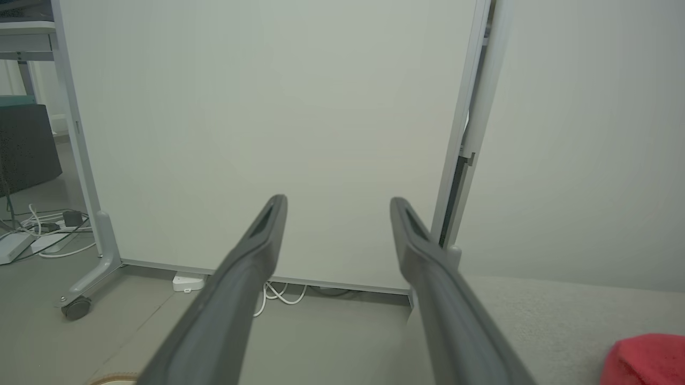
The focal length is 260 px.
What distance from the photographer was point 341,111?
0.607 m

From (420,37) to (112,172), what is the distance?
86.7cm

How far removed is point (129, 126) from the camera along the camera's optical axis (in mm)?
659

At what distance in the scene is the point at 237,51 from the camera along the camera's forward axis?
57.9cm

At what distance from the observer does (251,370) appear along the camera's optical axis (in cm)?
59.1

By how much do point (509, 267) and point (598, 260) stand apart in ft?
0.797

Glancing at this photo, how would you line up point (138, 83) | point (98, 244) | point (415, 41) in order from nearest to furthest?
point (415, 41)
point (138, 83)
point (98, 244)

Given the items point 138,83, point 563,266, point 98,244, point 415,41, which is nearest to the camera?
point 415,41

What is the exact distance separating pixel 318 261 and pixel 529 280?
51.0 cm

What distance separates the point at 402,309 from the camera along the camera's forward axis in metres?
0.797

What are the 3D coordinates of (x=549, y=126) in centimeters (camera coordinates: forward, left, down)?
(57.9, -48.0, -14.8)

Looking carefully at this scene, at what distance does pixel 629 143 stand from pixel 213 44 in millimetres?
988

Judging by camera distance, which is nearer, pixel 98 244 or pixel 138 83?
pixel 138 83

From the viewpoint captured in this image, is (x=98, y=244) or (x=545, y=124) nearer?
(x=545, y=124)

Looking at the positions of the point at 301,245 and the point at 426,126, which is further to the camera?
the point at 301,245

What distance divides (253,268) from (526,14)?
0.705 m

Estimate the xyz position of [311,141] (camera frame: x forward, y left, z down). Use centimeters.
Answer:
(63.7, 6.9, -12.2)

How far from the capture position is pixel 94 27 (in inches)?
22.89

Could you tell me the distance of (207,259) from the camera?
0.786 m

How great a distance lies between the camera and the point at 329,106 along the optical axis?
1.984 feet

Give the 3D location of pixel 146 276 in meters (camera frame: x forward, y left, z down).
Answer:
(0.853, 0.645, 0.286)

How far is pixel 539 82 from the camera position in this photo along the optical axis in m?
0.549

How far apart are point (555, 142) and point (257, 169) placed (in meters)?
0.723
